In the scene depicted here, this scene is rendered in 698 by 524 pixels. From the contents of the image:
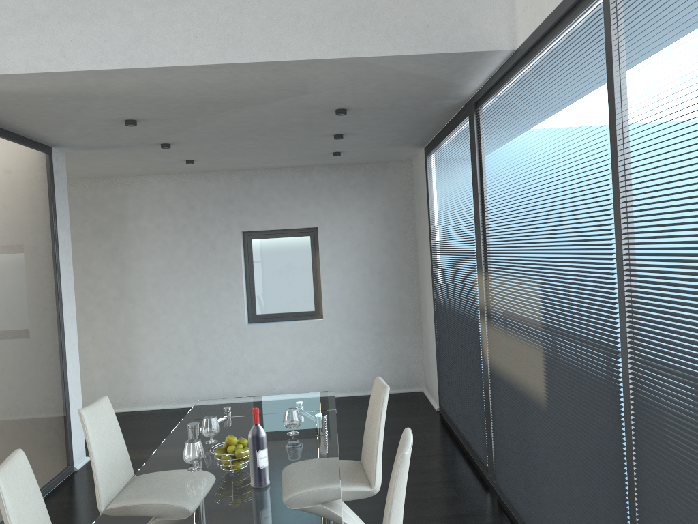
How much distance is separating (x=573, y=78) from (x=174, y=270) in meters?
5.41

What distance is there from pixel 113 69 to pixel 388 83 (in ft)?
5.13

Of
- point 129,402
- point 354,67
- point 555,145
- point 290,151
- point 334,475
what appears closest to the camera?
point 334,475

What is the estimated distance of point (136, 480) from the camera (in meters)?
2.69

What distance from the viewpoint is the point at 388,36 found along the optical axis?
3149 millimetres

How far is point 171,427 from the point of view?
6.20 metres

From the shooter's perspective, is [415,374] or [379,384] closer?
[379,384]

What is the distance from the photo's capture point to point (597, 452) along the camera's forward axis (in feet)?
8.11

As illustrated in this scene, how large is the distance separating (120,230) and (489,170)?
4676 mm

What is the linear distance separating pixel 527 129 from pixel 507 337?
1263mm

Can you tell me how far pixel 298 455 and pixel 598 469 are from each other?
1332mm

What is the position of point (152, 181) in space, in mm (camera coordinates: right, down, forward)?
(-2266, -931, 6965)

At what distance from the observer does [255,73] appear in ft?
10.9

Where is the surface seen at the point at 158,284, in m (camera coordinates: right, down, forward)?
(-2.20, 0.26, 6.98)

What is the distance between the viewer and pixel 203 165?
21.2 feet

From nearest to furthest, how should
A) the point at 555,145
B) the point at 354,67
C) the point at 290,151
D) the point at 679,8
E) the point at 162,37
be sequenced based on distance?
the point at 679,8 → the point at 555,145 → the point at 162,37 → the point at 354,67 → the point at 290,151

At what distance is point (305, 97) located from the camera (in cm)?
389

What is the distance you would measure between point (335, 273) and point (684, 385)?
17.6 feet

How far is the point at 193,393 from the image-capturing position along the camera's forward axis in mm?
7022

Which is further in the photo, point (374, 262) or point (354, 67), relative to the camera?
point (374, 262)

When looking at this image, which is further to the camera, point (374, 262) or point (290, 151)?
point (374, 262)

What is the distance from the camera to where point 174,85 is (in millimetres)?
3457

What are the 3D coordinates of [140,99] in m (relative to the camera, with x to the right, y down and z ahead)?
(-1.28, -1.00, 3.72)
